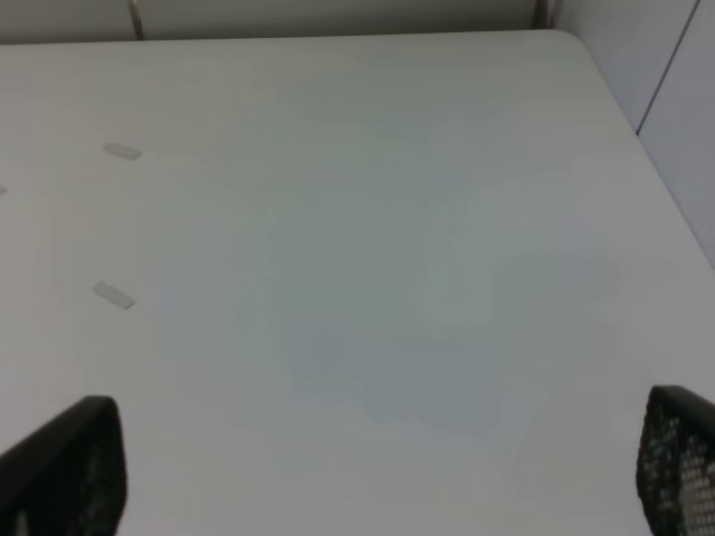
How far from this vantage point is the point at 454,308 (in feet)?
1.51

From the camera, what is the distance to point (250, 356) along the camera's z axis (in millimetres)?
429

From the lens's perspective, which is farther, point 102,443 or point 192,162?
point 192,162

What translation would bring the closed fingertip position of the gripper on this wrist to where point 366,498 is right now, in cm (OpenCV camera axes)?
(0.2, 9.4, 25.2)

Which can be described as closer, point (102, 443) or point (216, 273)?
point (102, 443)

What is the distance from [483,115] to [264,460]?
37.5cm

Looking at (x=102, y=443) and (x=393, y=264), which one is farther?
(x=393, y=264)

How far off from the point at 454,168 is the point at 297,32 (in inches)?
11.05

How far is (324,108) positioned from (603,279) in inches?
11.37

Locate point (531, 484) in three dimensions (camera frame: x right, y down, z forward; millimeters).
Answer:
(98, 118, 379)

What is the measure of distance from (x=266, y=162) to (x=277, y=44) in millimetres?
188

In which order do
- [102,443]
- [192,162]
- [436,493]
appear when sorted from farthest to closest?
1. [192,162]
2. [436,493]
3. [102,443]

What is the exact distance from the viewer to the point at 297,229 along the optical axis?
0.51 meters

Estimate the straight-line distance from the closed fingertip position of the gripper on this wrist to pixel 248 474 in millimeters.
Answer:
280

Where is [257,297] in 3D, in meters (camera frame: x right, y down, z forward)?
(-0.067, 0.017, 0.463)

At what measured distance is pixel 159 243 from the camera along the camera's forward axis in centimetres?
49.8

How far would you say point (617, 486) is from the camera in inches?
14.92

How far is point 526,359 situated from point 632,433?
74 mm

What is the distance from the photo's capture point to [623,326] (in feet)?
1.49

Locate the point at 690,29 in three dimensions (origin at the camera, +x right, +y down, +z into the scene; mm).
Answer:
(252, -182, 509)

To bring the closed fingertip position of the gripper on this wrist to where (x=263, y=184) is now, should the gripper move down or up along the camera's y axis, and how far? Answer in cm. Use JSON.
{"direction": "up", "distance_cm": 10.1}

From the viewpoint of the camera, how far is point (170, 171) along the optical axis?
0.55 meters

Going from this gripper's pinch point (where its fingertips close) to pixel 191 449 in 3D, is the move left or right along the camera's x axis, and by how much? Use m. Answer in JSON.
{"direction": "left", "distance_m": 0.099}

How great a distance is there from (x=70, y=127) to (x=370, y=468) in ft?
1.32

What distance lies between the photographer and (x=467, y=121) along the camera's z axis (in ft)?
1.98

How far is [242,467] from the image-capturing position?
1.256 feet

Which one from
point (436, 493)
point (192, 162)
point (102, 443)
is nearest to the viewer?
point (102, 443)
